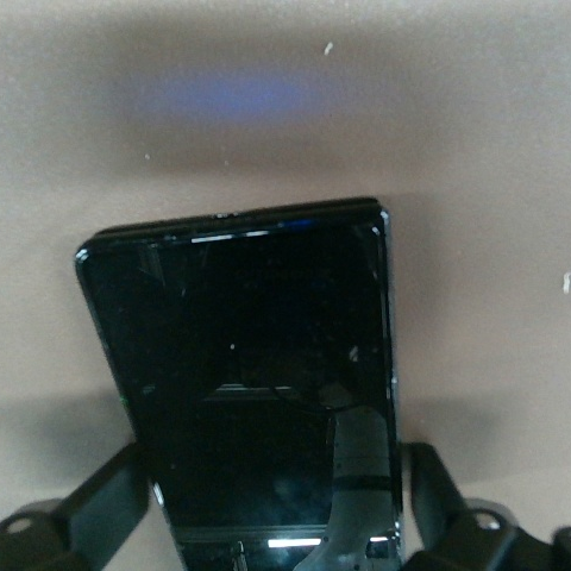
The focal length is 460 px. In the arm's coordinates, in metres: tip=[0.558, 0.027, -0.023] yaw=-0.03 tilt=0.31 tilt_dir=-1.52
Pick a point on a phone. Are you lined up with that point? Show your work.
Phone: at (245, 327)
Spot straight below the gripper: (283, 454)
Offset right in the image ≈ -0.006 m
Offset up in the image ≈ 0.068 m
Image right, in the arm's axes = (cos(yaw), sin(yaw)) = (cos(-0.03), sin(-0.03)) = (1.000, -0.030)
Image up, in the arm's axes = (-sin(yaw), cos(yaw)) = (0.030, 1.000)
Move = offset right × image right + offset up × image up = -0.006 × (1.000, -0.030) + 0.068 × (0.030, 1.000) = (-0.004, 0.068) m
Goal = tip + move = (0.558, 0.027) + (-0.004, 0.068) = (0.554, 0.095) m
Length of the move = √((-0.004)² + 0.068²) = 0.068 m
Lined up (within 0.02 m)? 0.068 ≥ 0.02, so no
